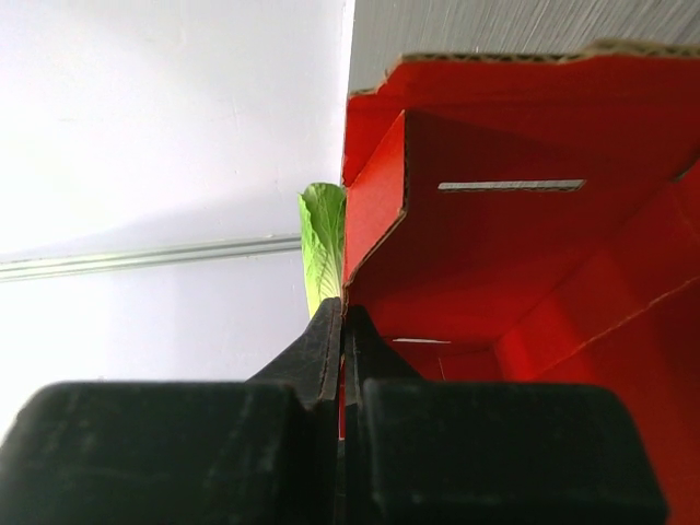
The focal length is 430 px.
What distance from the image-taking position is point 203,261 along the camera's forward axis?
913 millimetres

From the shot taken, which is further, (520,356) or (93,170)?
(93,170)

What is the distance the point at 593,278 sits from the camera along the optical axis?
0.432 ft

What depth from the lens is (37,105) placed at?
0.53m

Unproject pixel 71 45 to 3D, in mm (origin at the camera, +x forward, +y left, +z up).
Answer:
(463, 306, 237)

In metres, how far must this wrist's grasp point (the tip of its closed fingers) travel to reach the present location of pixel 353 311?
0.02

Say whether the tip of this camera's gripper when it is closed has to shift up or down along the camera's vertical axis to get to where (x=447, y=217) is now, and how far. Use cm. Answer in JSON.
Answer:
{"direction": "up", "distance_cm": 2.9}

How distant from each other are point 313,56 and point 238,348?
569mm

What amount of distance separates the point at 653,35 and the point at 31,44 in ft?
1.88

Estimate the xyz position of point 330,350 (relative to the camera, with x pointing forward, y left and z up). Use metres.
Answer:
(0.099, 0.005, -0.020)

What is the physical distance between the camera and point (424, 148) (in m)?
0.09

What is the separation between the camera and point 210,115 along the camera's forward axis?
583 millimetres

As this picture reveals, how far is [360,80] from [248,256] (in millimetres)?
551

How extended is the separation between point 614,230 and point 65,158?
27.93 inches

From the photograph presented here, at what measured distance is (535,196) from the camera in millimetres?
103

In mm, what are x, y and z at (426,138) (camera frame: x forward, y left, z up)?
(85, -15, 25)

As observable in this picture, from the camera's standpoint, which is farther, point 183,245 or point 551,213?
point 183,245

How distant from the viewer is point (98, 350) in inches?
32.65

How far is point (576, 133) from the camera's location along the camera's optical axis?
0.280 ft

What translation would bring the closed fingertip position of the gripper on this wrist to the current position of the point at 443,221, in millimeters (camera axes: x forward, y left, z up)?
(-39, -26, 28)

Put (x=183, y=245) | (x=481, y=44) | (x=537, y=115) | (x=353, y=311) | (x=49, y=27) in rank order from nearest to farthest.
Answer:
(x=537, y=115) → (x=353, y=311) → (x=481, y=44) → (x=49, y=27) → (x=183, y=245)

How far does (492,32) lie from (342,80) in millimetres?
417

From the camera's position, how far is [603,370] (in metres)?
0.13

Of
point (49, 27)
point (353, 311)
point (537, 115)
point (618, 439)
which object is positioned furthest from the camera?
point (49, 27)

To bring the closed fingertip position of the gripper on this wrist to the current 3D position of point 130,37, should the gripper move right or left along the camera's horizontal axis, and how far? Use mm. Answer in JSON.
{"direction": "left", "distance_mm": 240}

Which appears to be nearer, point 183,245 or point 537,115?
point 537,115
